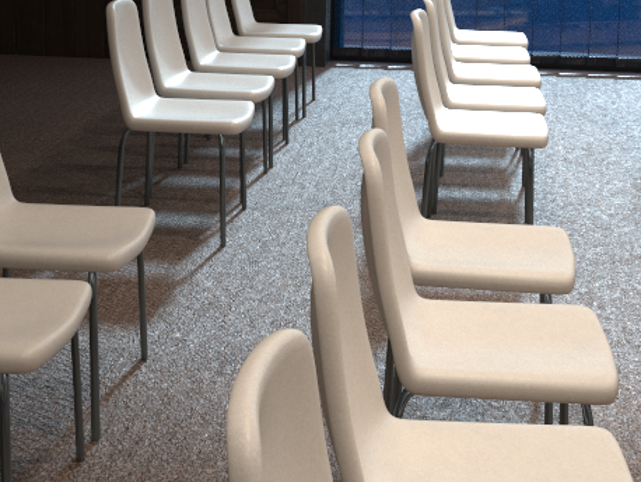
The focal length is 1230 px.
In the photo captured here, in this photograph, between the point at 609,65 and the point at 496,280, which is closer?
the point at 496,280

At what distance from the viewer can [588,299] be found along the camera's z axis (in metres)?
4.28

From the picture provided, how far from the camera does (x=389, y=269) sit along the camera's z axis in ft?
8.09

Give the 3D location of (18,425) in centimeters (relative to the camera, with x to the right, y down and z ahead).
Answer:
(-77, 46, 337)

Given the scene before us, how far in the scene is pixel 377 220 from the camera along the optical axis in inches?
96.1

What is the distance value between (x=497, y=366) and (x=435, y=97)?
252 centimetres

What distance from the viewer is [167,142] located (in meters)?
6.41

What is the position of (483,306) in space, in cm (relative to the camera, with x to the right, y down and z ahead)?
(38, 15, 287)

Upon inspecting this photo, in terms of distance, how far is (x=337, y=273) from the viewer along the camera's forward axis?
214 centimetres

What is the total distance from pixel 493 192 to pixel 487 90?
0.47 metres

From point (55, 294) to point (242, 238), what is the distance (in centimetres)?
199

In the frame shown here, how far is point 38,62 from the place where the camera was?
28.4ft

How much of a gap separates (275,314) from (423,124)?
304cm

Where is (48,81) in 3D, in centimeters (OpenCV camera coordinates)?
(-174, -102, 795)

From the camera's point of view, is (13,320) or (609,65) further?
(609,65)

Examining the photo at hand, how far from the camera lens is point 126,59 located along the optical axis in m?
4.93

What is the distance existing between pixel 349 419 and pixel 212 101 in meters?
3.32

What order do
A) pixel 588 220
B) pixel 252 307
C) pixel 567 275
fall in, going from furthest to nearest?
1. pixel 588 220
2. pixel 252 307
3. pixel 567 275

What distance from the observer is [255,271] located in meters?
4.52

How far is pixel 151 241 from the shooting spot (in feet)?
15.9

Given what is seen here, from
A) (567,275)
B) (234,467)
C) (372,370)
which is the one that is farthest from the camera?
(567,275)

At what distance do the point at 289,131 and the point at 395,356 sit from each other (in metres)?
4.30

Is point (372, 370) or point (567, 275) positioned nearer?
point (372, 370)
